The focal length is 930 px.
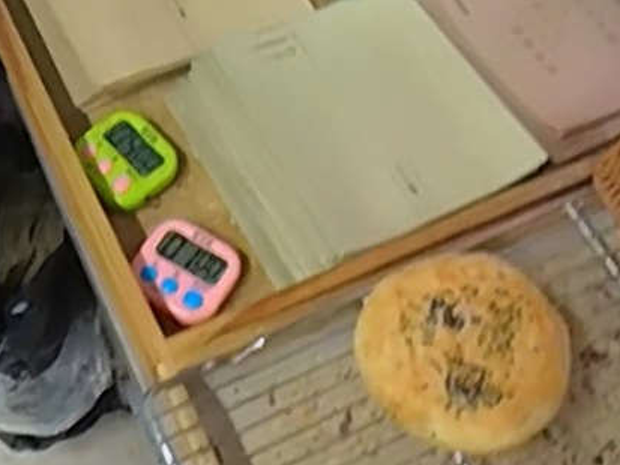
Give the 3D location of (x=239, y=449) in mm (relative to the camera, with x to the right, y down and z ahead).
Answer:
(-41, 123, 524)

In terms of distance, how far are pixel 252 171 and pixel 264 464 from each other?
207mm

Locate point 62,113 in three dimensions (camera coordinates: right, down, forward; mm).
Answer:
(-175, -84, 641)

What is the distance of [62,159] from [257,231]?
145 millimetres

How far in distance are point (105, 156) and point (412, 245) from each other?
21.2cm

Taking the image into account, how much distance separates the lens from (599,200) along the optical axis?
61.4 centimetres

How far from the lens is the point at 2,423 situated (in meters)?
1.122

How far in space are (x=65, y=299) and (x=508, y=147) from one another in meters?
0.494

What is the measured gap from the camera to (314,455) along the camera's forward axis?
1.753 ft

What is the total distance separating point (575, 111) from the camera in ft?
2.153

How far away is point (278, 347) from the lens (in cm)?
55.3

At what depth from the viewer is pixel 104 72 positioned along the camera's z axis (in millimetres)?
656

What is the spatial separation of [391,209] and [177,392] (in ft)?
0.609

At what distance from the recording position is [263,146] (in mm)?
638

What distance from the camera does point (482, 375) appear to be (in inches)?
20.15

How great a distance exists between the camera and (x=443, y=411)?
0.503 metres

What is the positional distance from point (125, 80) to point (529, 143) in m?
0.276

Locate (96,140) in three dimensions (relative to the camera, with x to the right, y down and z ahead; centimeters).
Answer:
(-14.6, -6.3, 62.4)
